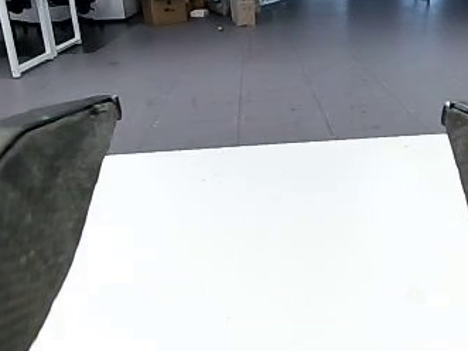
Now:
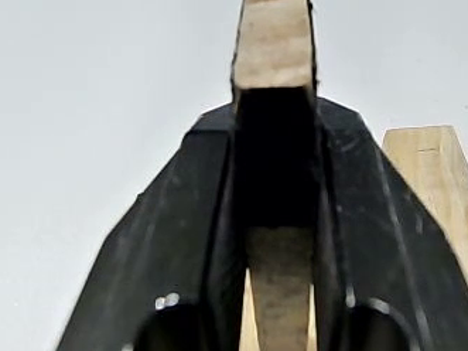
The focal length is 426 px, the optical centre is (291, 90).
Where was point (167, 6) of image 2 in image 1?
out of view
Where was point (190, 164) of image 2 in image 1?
on the gripper
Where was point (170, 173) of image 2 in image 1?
on the gripper
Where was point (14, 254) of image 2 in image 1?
out of view
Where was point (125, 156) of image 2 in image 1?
out of view
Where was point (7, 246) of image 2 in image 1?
out of view
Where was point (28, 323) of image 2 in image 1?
out of view
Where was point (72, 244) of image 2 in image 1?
out of view
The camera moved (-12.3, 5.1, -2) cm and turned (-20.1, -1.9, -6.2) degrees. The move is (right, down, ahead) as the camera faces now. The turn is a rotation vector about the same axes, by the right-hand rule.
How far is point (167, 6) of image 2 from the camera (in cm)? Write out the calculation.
In image 1: out of view, so can't triangulate
Estimated depth ≈ 34.9 cm
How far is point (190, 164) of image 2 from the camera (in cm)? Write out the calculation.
In image 1: it moves with the camera, so can't triangulate
Estimated depth ≈ 7.2 cm
